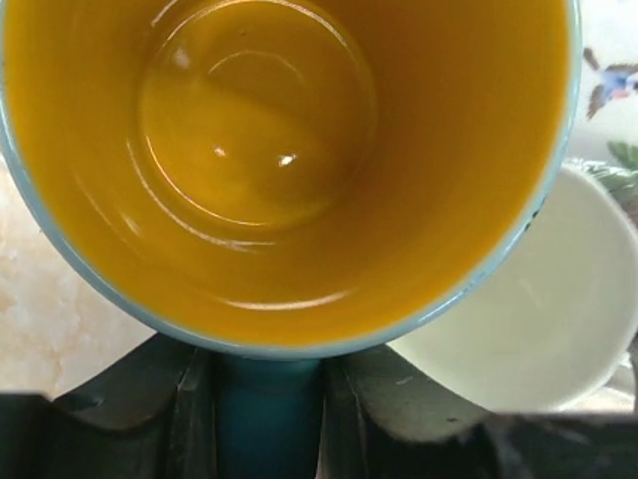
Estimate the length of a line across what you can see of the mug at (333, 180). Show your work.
Physical span ≈ 7.9 cm
Edges: (15, 180), (550, 180)
Span in pixels = 550 - 15 = 535 px
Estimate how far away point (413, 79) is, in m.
0.12
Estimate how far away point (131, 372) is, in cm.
8.7
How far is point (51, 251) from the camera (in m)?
0.32
